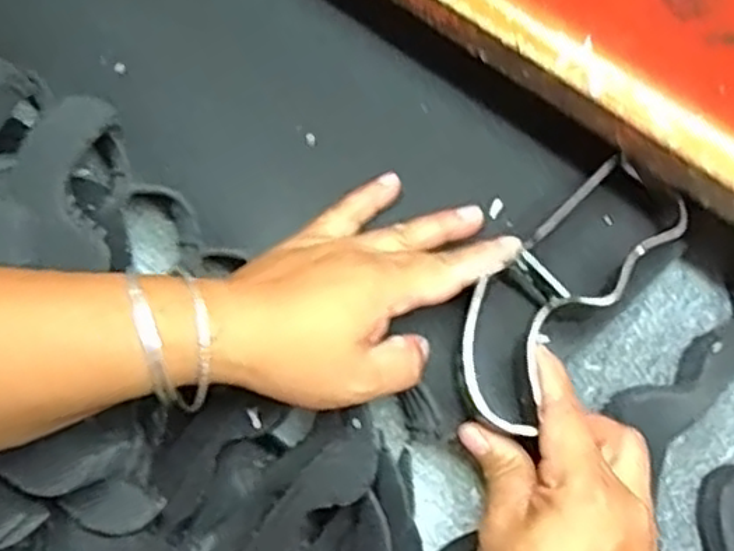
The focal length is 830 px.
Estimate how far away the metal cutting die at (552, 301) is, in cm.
41.6
